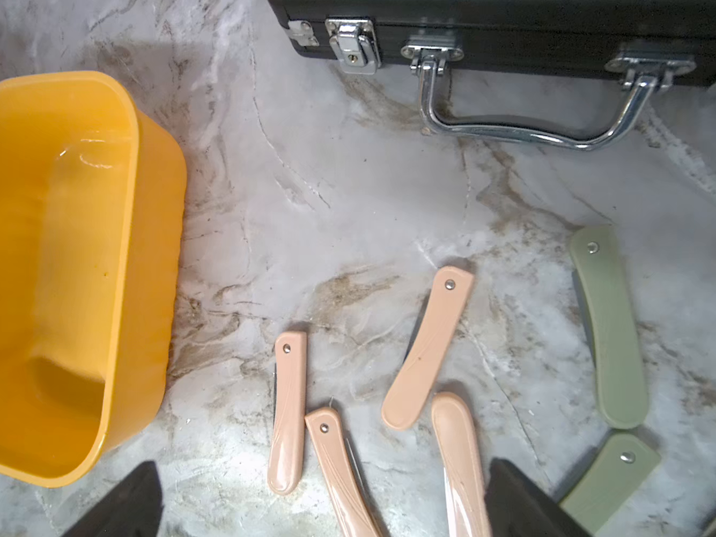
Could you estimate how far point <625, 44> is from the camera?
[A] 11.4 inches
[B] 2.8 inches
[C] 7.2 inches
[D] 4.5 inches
[C] 7.2 inches
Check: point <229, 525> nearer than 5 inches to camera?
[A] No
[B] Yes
[A] No
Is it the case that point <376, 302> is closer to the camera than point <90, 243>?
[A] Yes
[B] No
[A] Yes
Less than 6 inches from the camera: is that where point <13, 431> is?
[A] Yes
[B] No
[B] No
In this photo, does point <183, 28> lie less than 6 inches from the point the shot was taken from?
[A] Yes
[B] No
[B] No
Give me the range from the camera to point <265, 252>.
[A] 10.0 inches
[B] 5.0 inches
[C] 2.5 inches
[A] 10.0 inches
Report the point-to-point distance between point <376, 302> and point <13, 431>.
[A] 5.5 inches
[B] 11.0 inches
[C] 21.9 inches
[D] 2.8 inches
[B] 11.0 inches
